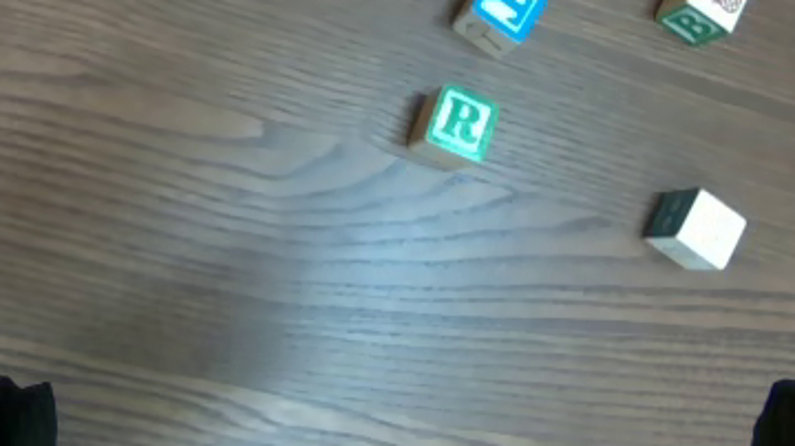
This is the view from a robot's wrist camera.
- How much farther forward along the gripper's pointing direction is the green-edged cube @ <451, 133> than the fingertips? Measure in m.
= 0.236
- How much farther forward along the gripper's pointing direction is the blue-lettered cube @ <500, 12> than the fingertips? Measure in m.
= 0.271
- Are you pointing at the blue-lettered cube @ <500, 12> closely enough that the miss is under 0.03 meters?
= no
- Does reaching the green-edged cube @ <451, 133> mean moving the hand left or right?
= right
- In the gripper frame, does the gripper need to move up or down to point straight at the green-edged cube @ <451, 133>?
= down
